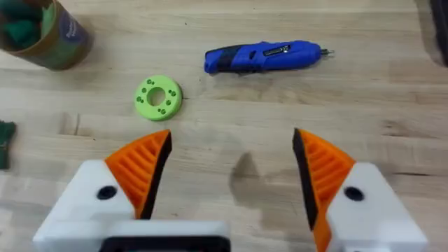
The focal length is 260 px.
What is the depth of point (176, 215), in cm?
44.7
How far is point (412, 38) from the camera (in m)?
0.45
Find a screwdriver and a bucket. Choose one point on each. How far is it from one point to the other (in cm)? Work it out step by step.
Screwdriver: pixel (262, 57), depth ≈ 44.1 cm
Bucket: pixel (42, 31), depth ≈ 48.4 cm
Difference in the image plane ≈ 41.6 cm
Depth difference = 48.4 − 44.1 = 4.3 cm
Distance = √(difference in the image plane² + depth difference²) = √(41.6² + 4.3²) = 41.8 cm
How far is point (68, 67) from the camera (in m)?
0.55
